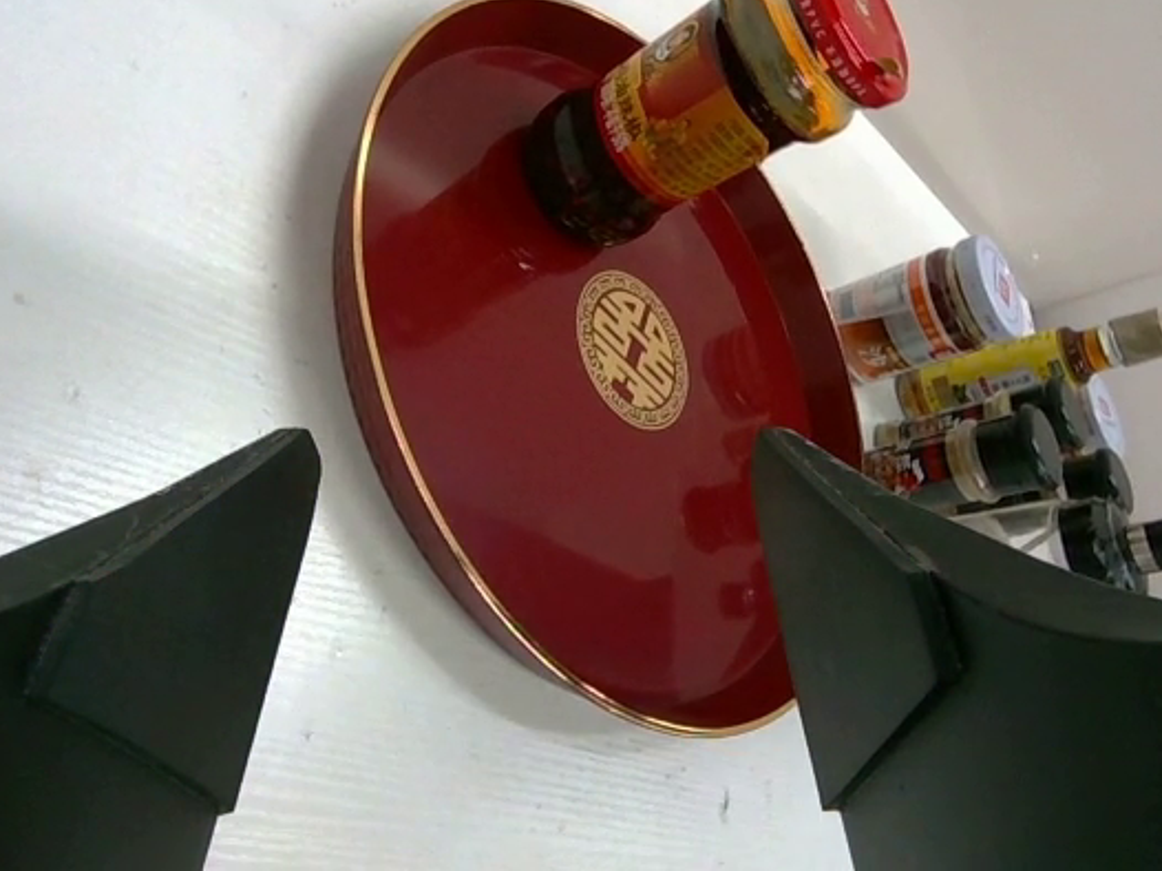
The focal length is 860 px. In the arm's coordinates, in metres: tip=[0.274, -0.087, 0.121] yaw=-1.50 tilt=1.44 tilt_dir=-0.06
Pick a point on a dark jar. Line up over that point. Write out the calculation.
Dark jar: pixel (774, 65)
Where the gripper would land: (232, 564)
Error right in the picture ≈ 0.090 m
Error up in the picture ≈ 0.154 m
Picture right, in the arm's axes = (cos(yaw), sin(yaw)) = (cos(-1.50), sin(-1.50)) = (0.071, -0.997)
Picture up, in the arm's axes = (-sin(yaw), cos(yaw)) = (0.997, 0.071)
Move = error right × picture right + error up × picture up = 0.090 × (0.071, -0.997) + 0.154 × (0.997, 0.071) = (0.160, -0.079) m
New position = tip + move = (0.274, -0.087) + (0.160, -0.079) = (0.434, -0.166) m
Length of the move = √(0.160² + (-0.079)²) = 0.178 m
Lined up before the move (within 0.02 m)? 0.178 ≥ 0.02, so no
